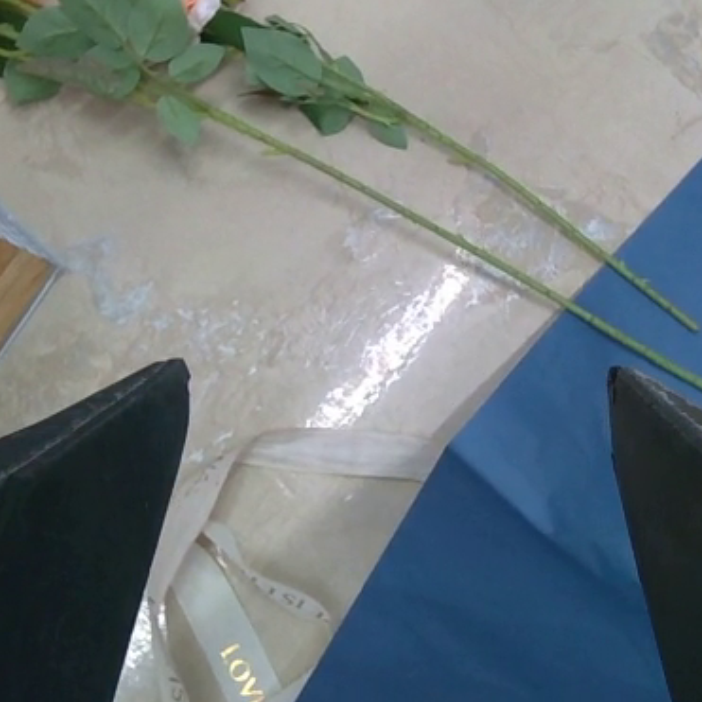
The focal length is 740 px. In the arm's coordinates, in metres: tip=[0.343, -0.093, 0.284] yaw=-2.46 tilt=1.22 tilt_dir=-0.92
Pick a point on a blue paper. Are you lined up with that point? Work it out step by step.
Blue paper: at (502, 598)
Where the gripper would land, going straight down: (370, 490)
Error right in the image ≈ 0.052 m
Error up in the image ≈ -0.050 m
Image right, in the arm's axes = (cos(yaw), sin(yaw)) = (cos(-2.46), sin(-2.46)) = (-0.777, -0.630)
Image up, in the arm's axes = (-sin(yaw), cos(yaw)) = (0.630, -0.777)
Move = error right × image right + error up × image up = 0.052 × (-0.777, -0.630) + (-0.050) × (0.630, -0.777) = (-0.072, 0.006) m
New position = tip + move = (0.343, -0.093) + (-0.072, 0.006) = (0.271, -0.087) m
Distance to move = √((-0.072)² + 0.006²) = 0.072 m
Lined up (within 0.02 m)? 0.072 ≥ 0.02, so no
